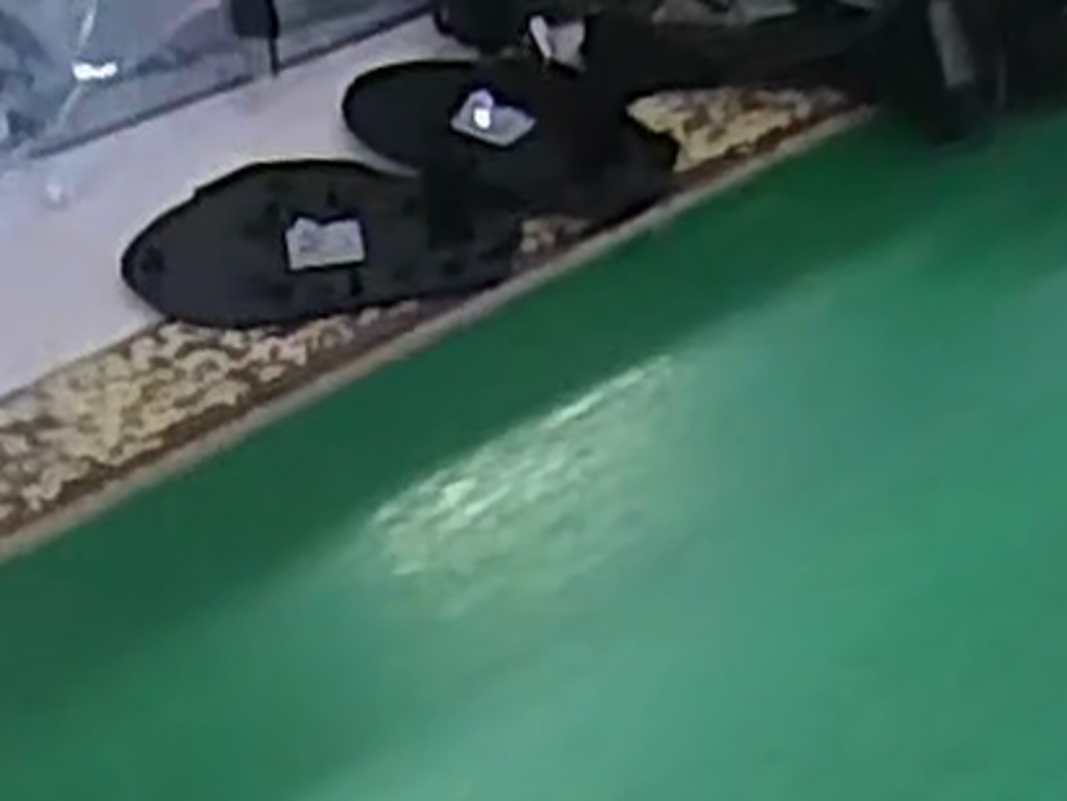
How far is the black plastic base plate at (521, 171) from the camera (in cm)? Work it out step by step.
Opposite edges: (344, 91), (674, 169)
Real span ≈ 10.3 cm
Span in pixels = sqrt((674 - 344)^2 + (169 - 91)^2) = 339 px
Focal length ≈ 1960 px
Distance = focal length * real span / span in pixels = 1960 * 10.3 / 339 = 59.6 cm
